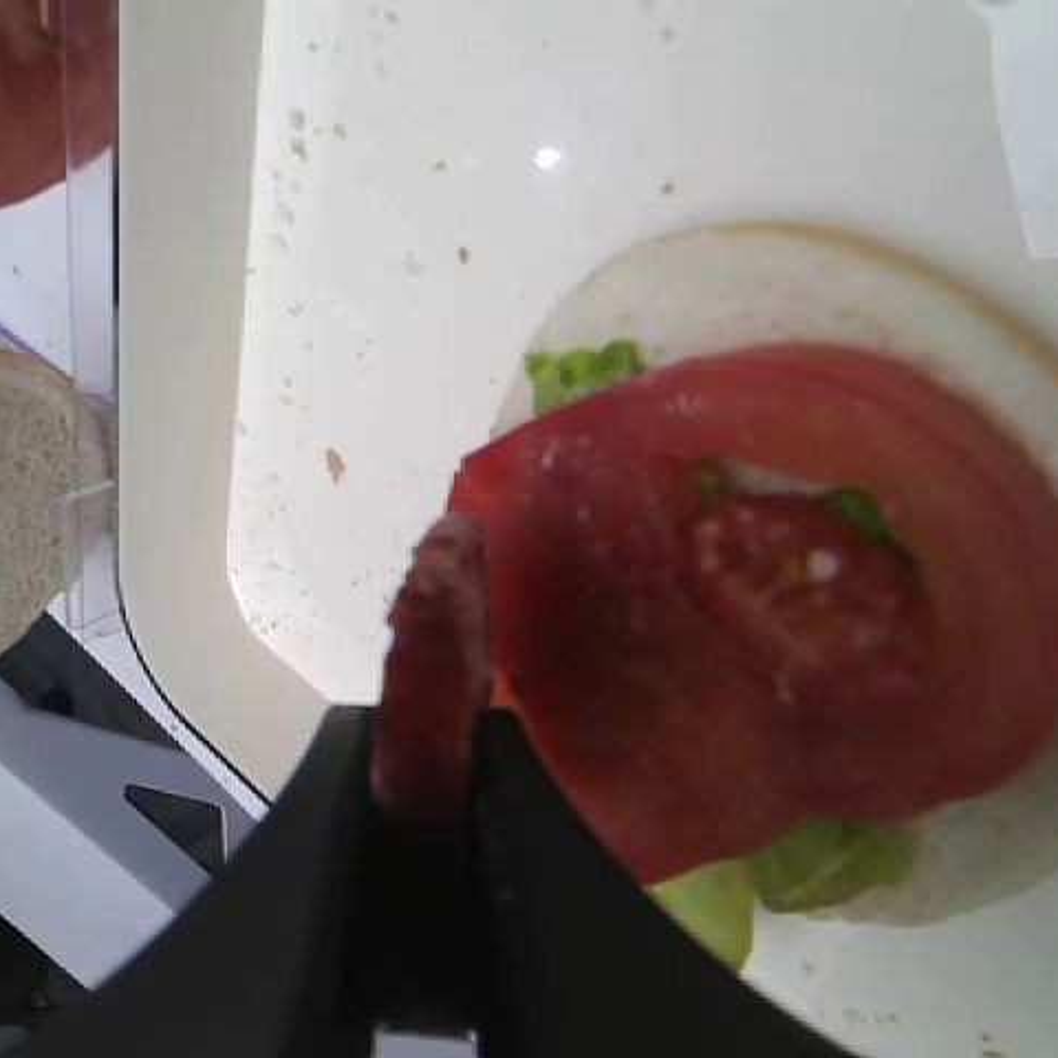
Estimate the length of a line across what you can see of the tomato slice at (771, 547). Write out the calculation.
Physical size: about 5.5 cm
Edges: (718, 355), (845, 814)
Size in pixels = sqrt((845 - 718)^2 + (814 - 355)^2) = 476 px
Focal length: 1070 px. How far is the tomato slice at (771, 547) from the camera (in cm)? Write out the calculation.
Distance from the camera = focal length * physical size / size in pixels = 1070 * 5.5 / 476 = 12.4 cm
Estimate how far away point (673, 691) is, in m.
0.138
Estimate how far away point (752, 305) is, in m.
0.129
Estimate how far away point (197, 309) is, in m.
0.215
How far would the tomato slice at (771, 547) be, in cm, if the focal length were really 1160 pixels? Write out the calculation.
Distance from the camera = focal length * physical size / size in pixels = 1160 * 5.5 / 476 = 13.4 cm
